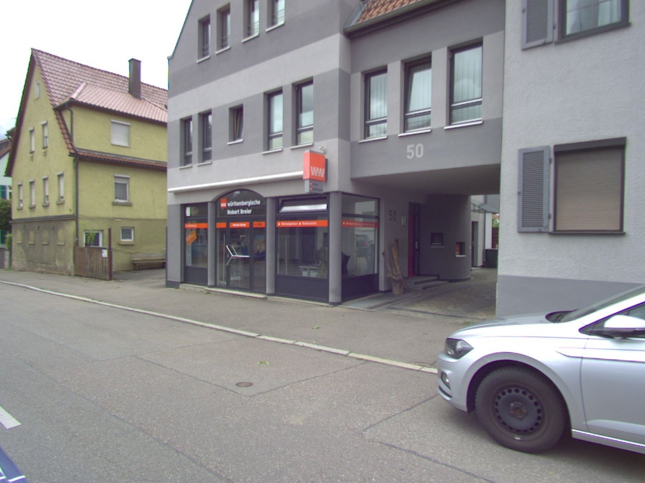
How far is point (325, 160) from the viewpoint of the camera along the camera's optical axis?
9.87m

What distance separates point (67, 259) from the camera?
19.8 metres

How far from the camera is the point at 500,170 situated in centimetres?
905

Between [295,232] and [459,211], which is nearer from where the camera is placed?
[459,211]

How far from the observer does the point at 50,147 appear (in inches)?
834

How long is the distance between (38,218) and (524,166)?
24.7m

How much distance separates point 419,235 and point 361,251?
2128 millimetres

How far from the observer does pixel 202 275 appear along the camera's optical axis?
13.4 meters

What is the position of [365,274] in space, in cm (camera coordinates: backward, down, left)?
(-1201, 95, -126)

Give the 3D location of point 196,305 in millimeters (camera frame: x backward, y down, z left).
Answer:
(-10642, 1659, 3329)

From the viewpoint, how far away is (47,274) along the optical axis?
2132cm

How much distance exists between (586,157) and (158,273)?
19185mm

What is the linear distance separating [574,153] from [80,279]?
19.4m

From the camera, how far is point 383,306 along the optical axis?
32.6 feet

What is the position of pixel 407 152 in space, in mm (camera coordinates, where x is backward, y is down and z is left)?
(-9320, -1972, -1927)

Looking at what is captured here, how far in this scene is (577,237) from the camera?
677cm

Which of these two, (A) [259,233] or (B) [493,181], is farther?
(A) [259,233]

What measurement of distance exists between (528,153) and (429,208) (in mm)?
6858

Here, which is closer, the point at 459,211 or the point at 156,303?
the point at 156,303

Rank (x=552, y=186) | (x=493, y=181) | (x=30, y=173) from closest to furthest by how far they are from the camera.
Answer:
1. (x=552, y=186)
2. (x=493, y=181)
3. (x=30, y=173)

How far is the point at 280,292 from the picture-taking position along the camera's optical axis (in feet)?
36.6

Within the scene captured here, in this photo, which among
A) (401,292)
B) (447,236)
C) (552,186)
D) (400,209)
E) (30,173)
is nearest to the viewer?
(552,186)

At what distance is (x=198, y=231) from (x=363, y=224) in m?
6.78
